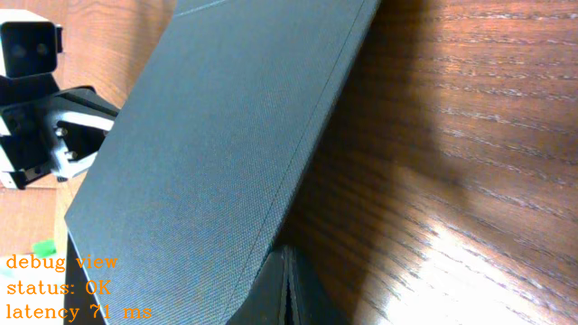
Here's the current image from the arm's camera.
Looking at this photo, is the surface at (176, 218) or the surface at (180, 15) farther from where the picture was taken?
The surface at (180, 15)
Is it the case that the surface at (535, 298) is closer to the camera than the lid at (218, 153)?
Yes
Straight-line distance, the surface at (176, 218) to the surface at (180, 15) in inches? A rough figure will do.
7 inches
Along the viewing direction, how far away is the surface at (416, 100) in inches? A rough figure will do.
5 inches
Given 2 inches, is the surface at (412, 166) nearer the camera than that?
No
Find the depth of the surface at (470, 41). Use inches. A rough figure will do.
4 inches
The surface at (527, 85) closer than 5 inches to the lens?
Yes
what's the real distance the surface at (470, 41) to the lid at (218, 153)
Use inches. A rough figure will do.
4 inches
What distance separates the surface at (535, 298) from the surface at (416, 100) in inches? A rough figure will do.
3 inches
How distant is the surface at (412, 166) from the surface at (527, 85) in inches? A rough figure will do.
2 inches
